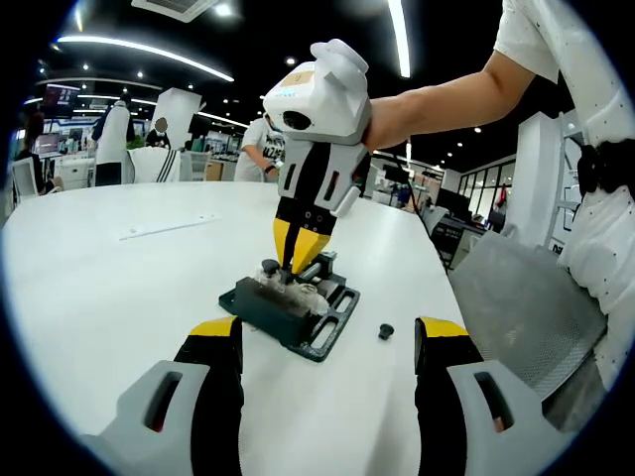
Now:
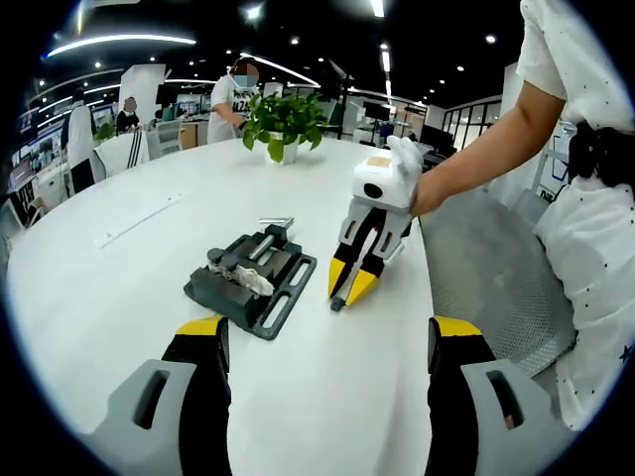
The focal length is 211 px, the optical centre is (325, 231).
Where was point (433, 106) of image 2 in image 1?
[449, 170]
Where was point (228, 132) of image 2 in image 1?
[256, 175]
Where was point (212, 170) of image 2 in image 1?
[244, 203]
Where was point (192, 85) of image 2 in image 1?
[223, 124]
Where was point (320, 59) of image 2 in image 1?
hidden
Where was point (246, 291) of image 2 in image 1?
[302, 306]
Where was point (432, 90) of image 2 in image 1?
[449, 154]
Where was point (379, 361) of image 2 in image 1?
hidden
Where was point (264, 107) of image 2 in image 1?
hidden
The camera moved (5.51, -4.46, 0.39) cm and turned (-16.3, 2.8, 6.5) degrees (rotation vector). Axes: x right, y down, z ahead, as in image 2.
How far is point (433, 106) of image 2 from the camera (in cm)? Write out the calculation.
Same point in image 1: (449, 170)
Lens distortion: too large to triangulate
Estimated depth ≈ 516.6 cm
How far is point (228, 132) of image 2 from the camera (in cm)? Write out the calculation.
Same point in image 1: (256, 175)
Lens distortion: too large to triangulate
Estimated depth ≈ 144.1 cm
